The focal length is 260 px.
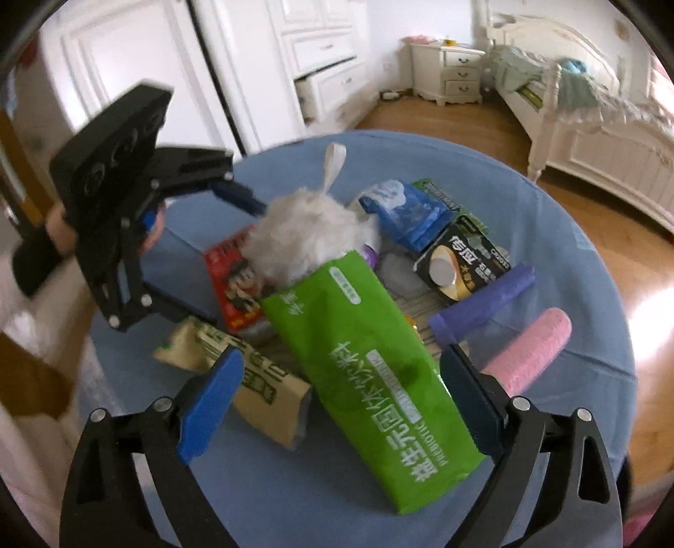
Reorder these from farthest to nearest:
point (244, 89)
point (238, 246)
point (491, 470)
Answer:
point (244, 89)
point (238, 246)
point (491, 470)

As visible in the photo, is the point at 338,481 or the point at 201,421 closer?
the point at 201,421

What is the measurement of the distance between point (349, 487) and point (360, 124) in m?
2.053

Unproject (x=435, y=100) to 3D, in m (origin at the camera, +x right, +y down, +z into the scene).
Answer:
(0.901, -1.699, 1.910)

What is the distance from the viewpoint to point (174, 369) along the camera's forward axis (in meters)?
0.175

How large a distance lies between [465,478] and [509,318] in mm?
118

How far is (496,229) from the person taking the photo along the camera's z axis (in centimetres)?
20.9

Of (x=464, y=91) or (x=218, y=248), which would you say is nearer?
(x=218, y=248)

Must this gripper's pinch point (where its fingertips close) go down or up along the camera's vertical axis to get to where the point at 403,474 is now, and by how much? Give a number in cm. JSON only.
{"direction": "down", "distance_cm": 6.4}

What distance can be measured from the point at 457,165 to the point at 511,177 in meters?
0.070

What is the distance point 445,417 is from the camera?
115 millimetres

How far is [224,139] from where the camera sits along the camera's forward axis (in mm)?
671

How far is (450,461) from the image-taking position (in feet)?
0.347

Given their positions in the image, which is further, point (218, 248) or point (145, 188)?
point (218, 248)

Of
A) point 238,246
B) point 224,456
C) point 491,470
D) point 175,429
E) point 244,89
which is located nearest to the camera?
point 175,429

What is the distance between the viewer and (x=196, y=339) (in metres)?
0.148

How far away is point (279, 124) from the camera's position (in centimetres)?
87.8

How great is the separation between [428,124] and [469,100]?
0.845 m

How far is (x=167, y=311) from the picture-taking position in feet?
0.489

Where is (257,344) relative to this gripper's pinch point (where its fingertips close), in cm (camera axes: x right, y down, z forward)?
(-5.7, 0.6, 3.8)

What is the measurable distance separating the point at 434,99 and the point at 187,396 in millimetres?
2631

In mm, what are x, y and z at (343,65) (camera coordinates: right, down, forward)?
(23, -1191, 1074)

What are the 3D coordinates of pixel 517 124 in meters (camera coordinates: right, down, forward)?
(1.510, -1.324, 1.525)

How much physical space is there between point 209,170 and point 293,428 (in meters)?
0.203

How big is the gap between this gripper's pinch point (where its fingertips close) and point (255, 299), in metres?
0.075

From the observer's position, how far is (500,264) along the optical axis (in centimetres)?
17.5

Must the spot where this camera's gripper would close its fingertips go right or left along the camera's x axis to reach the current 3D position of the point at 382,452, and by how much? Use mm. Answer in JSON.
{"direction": "right", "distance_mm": 21}
